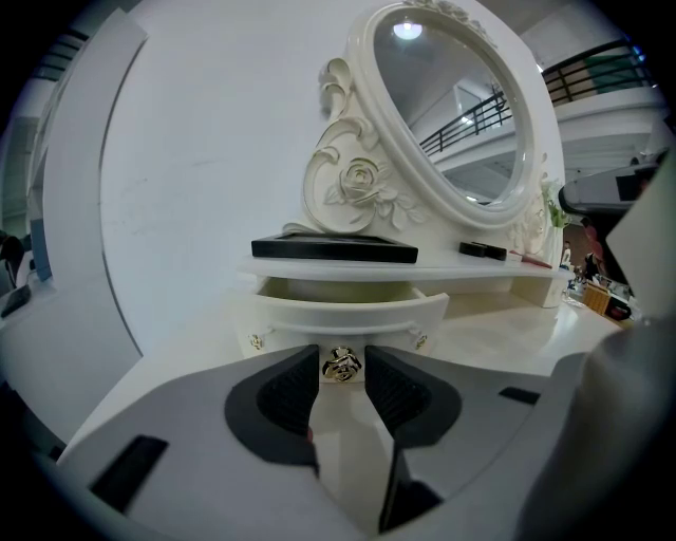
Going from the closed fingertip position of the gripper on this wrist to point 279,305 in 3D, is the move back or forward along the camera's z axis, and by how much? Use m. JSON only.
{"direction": "back", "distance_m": 0.019}

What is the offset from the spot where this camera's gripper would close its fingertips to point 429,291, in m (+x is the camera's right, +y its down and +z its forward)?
(0.152, -0.014, 0.151)

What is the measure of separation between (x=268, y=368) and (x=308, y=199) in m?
0.22

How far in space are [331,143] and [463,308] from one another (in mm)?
353

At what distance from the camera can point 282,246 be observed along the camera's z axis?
0.14 metres

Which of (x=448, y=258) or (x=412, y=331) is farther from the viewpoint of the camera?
(x=448, y=258)

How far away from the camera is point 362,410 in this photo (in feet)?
0.31

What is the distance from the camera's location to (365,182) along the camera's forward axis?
0.21 m

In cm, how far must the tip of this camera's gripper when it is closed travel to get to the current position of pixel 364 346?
1.4

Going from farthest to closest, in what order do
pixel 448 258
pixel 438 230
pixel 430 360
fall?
pixel 438 230 → pixel 448 258 → pixel 430 360

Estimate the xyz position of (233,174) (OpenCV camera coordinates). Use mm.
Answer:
(-194, -173, 237)

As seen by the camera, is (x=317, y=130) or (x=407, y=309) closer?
(x=407, y=309)

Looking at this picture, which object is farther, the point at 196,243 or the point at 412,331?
the point at 196,243

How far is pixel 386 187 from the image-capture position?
0.23 metres

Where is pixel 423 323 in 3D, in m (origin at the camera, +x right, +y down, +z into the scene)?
(0.058, 0.039, 0.101)

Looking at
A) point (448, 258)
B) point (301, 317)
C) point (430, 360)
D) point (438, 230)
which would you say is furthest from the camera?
point (438, 230)

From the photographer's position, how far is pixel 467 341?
0.533 ft

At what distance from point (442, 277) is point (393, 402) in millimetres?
118

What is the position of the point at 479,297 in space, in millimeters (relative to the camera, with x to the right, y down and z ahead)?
(296, 61, 273)

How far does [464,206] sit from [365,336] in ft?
0.94

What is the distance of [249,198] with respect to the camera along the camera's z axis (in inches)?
9.89

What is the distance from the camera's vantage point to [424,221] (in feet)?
0.82

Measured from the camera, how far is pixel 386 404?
0.07 metres

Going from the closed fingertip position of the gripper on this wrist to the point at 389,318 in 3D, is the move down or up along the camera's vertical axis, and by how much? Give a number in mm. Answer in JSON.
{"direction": "up", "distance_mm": 22}

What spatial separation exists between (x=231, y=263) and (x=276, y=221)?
0.429 feet

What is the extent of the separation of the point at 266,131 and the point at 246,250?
8.79 inches

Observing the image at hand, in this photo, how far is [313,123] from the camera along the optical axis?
212mm
